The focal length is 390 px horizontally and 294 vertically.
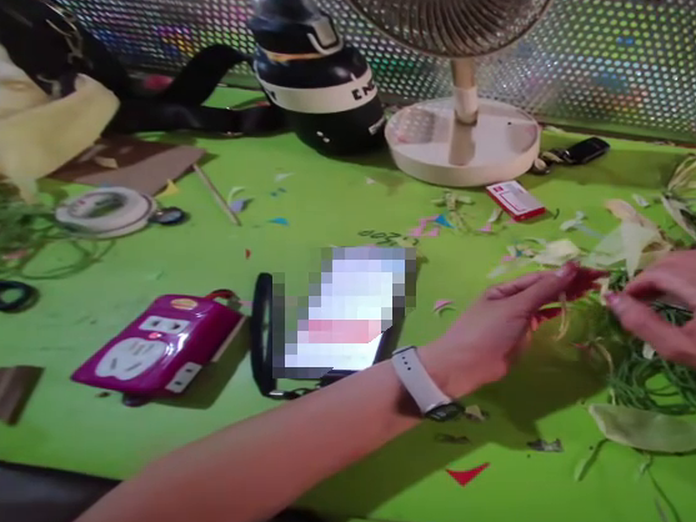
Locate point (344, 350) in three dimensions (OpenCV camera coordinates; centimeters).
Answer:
(-0.4, 10.0, 36.0)

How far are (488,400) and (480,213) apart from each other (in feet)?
0.86

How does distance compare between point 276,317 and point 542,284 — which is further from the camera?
point 276,317

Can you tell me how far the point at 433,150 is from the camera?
486 mm

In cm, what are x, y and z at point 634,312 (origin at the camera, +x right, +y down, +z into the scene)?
(15.9, 3.8, 18.8)

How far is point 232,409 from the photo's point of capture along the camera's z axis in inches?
13.95

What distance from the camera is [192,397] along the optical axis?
0.38 meters

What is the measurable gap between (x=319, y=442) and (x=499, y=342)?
137mm

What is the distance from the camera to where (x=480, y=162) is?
1.474ft

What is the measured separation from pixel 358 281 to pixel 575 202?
0.27 meters

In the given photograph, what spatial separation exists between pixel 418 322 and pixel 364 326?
0.161 ft

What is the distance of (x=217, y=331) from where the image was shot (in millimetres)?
398

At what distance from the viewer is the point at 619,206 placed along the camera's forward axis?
1.195 feet

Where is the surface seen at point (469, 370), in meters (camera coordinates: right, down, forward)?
(0.070, 0.093, 0.241)

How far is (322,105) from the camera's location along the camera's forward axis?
0.49 metres

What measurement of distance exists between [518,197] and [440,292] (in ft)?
0.57

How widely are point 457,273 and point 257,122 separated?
1.288 ft

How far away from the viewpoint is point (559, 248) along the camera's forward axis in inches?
12.02

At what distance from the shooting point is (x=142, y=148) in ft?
2.09
